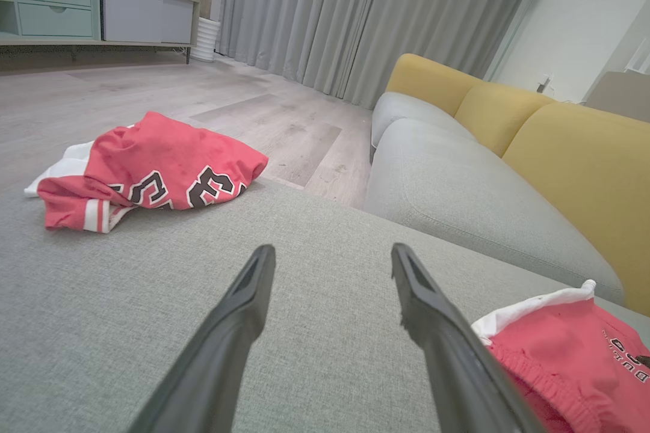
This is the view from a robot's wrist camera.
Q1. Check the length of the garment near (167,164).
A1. Approx. 22.0 centimetres

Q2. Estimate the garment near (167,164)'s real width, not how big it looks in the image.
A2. Approx. 7.9 centimetres

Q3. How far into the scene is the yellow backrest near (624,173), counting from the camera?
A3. Approx. 78.4 centimetres

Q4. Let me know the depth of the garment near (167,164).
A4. Approx. 27.5 centimetres

